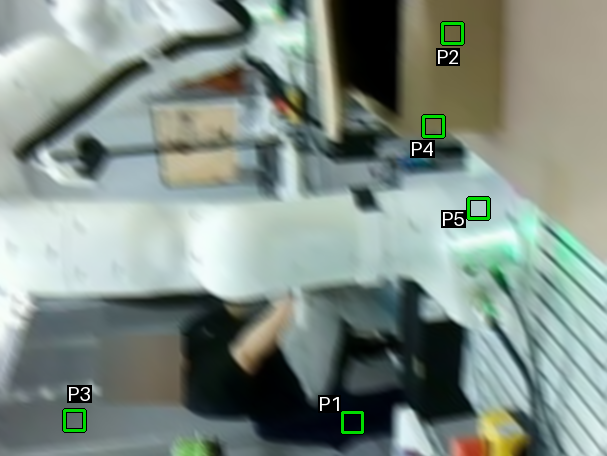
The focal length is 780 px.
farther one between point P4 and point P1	point P1
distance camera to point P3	4.48 m
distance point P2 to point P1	2.73 m
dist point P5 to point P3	4.07 m
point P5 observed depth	0.91 m
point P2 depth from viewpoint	0.58 m
